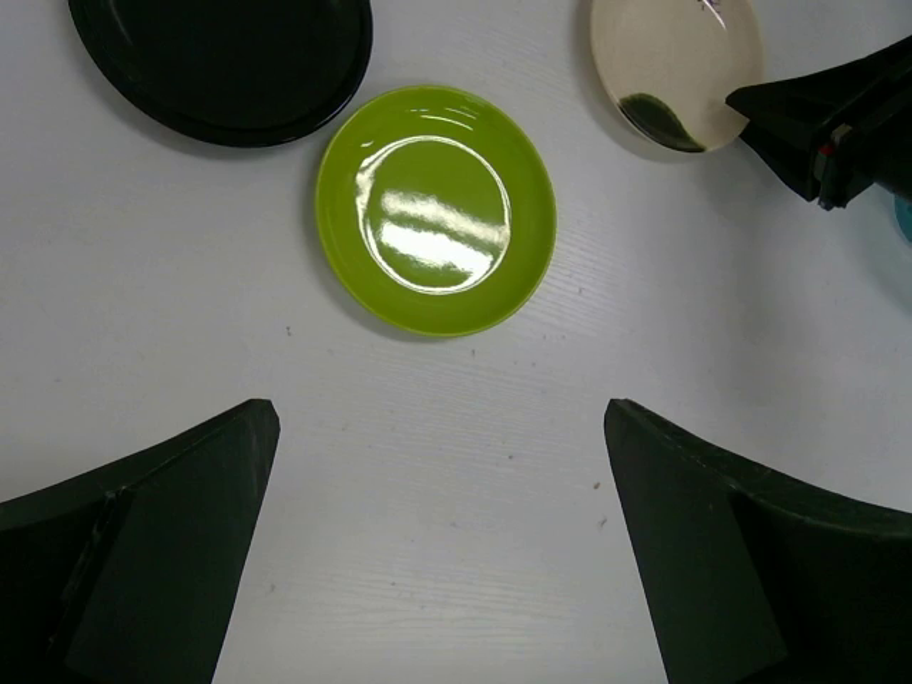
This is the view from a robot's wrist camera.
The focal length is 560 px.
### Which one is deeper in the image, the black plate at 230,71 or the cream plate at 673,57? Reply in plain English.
Seen from the camera, of the cream plate at 673,57 and the black plate at 230,71 the further one is the cream plate.

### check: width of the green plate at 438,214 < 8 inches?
yes

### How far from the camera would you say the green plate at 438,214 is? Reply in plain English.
Looking through the camera, the green plate at 438,214 is about 13.6 inches away.

